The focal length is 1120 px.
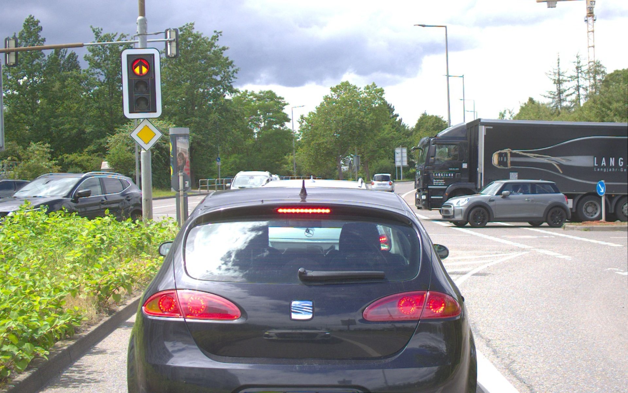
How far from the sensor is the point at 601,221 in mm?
31767

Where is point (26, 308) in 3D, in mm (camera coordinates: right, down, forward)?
(-2056, 830, 8067)

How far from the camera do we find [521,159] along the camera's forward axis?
125 feet

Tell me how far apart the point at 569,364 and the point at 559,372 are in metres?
0.33

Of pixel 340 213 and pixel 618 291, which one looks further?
pixel 618 291

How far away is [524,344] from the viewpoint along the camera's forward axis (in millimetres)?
10378

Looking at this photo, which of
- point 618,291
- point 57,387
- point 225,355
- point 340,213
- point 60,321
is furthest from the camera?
point 618,291

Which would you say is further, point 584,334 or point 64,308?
point 584,334

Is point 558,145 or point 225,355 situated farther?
point 558,145

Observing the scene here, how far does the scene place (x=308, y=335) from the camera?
501 cm

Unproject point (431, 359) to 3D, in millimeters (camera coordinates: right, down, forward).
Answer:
(553, 770, 5200)

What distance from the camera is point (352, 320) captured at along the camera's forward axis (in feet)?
16.8

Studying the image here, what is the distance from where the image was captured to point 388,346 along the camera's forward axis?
5.12 m

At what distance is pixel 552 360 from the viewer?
9436 millimetres

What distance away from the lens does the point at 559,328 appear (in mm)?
11405

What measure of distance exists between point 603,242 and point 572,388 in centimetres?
1822

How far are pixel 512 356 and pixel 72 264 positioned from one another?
6.16 metres

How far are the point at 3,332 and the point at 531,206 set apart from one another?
26.6 metres

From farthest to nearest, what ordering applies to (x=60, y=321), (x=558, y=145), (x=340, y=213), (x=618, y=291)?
(x=558, y=145) > (x=618, y=291) > (x=60, y=321) > (x=340, y=213)

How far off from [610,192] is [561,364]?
23.6 meters

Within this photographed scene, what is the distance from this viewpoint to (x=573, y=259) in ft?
67.7

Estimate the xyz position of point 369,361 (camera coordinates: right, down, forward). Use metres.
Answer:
(0.26, 0.76, 5.08)

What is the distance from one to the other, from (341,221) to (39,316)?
12.4ft
